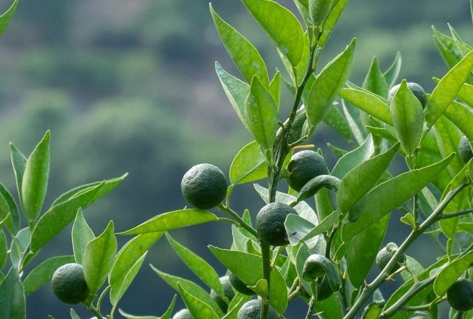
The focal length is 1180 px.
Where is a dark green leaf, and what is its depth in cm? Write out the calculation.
Position in the image: (390, 196)
Endpoints: (342, 231), (453, 155)
Apparent size = √((453 - 342)² + (231 - 155)²) = 135 px
True size ≈ 9.0 cm
Distance = focal length · true size / apparent size = 1180 · 9.0 / 135 = 78.7 cm
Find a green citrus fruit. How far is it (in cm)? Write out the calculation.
Position in the image: (204, 186)
Endpoints: (180, 184), (226, 188)
Apparent size = √((226 - 180)² + (188 - 184)²) = 46 px
True size ≈ 3.3 cm
Distance = focal length · true size / apparent size = 1180 · 3.3 / 46 = 84.7 cm
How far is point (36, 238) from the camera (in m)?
0.985
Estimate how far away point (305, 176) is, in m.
0.844
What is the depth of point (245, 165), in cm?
89.7
